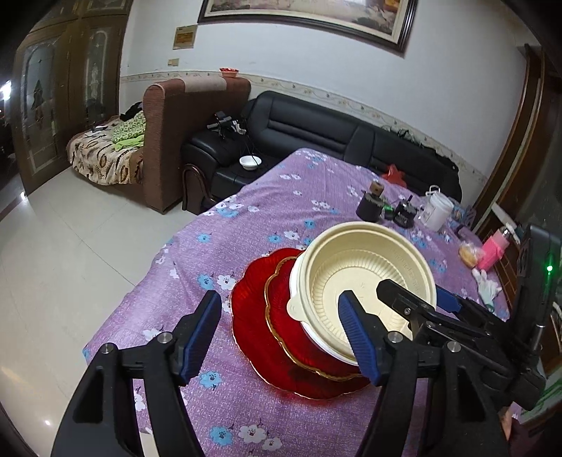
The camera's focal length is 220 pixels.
Find the depth of the cream bowl at (361, 277). A rough figure will do.
=> The cream bowl at (361, 277) has a depth from the camera of 23 cm.
What's the z-distance of point (453, 146) from the camera? A rough figure will do.
=> From the lens, point (453, 146) is about 127 cm away.
Checking: how far is the larger red plate at (253, 337) from my camera right now? A rough figure will do.
=> Relative to the camera, the larger red plate at (253, 337) sits at a depth of 20 cm.
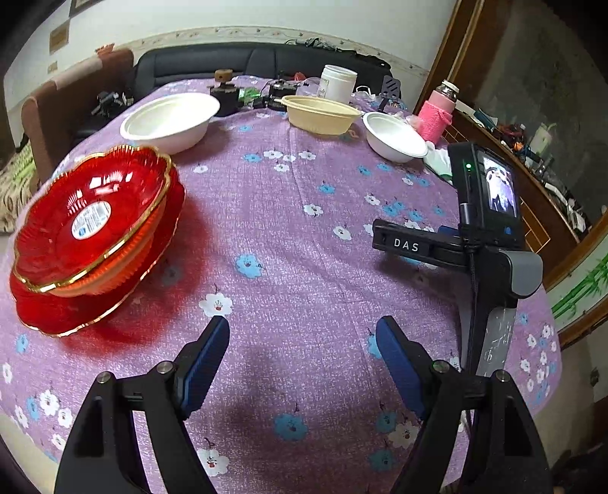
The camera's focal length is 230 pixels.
Find the depth of the sofa at (228, 61). A rough figure will do.
=> The sofa at (228, 61) has a depth from the camera of 100 cm.
What's the z-distance of point (254, 66) from the camera? A rough figure will do.
=> From the lens, point (254, 66) is about 105 cm away.
Checking: how far is point (212, 147) from my camera right now? A rough figure will do.
=> Relative to the camera, point (212, 147) sits at a depth of 29 cm.
